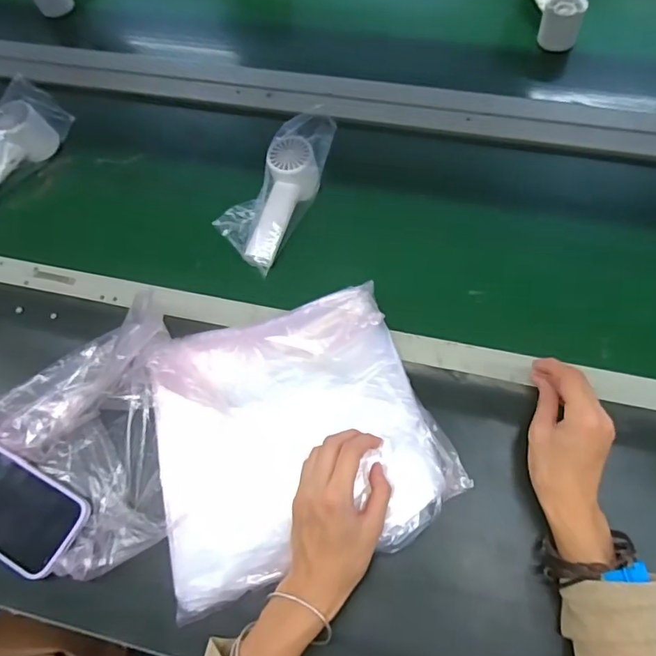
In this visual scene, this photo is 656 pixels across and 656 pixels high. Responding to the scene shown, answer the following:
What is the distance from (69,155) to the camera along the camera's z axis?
0.734 meters

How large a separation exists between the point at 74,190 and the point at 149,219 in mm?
108

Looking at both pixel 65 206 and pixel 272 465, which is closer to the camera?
pixel 272 465

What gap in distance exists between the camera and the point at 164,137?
76.3 cm

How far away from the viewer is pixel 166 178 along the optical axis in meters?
0.786

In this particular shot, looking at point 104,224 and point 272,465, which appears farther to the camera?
point 104,224

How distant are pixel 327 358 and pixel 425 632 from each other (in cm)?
26.1

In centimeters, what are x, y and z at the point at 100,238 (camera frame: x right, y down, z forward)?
(-33.1, -13.1, 75.5)

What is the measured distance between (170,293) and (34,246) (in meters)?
0.296

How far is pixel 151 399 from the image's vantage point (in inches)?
20.19

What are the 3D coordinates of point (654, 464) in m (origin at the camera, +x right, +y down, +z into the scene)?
(0.310, 0.130, 0.442)

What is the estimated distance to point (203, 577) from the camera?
44.0 cm

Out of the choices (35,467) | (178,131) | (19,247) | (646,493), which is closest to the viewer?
(646,493)

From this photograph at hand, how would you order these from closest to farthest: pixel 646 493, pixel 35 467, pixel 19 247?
pixel 646 493, pixel 35 467, pixel 19 247

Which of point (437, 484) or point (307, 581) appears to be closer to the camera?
point (307, 581)

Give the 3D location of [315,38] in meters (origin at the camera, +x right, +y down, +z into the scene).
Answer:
(-0.023, -0.620, 1.064)

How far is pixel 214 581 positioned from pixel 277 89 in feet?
2.104

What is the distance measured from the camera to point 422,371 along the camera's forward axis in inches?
19.93

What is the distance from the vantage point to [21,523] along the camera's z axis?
48.8cm

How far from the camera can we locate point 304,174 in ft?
1.972

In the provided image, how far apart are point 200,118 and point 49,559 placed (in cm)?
60.8

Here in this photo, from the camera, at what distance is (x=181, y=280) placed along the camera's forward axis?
855 mm

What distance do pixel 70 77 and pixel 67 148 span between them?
9.5 centimetres
